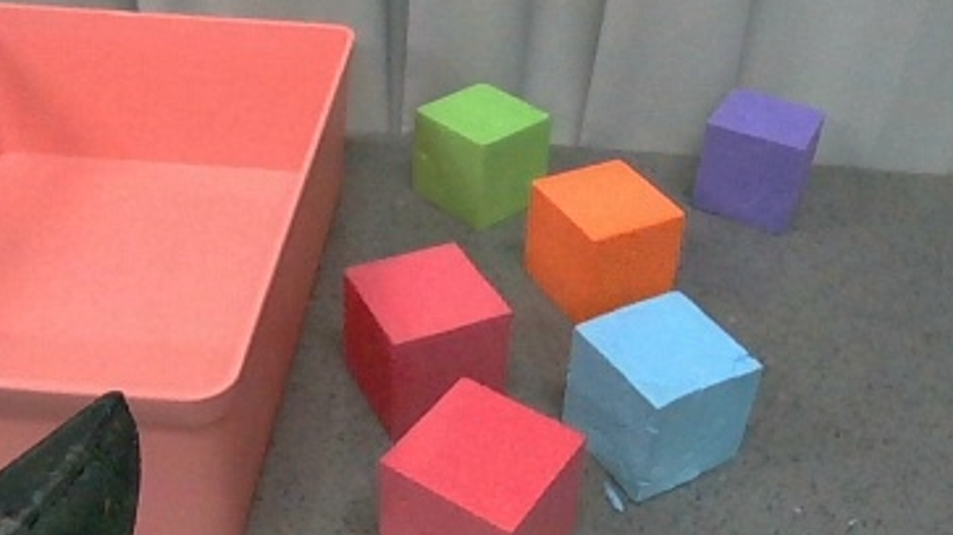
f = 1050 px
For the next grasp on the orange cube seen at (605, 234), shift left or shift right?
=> right
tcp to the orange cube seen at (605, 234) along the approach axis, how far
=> 0.385 m
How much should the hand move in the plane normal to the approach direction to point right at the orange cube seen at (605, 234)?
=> right: 0.059 m; down: 0.196 m
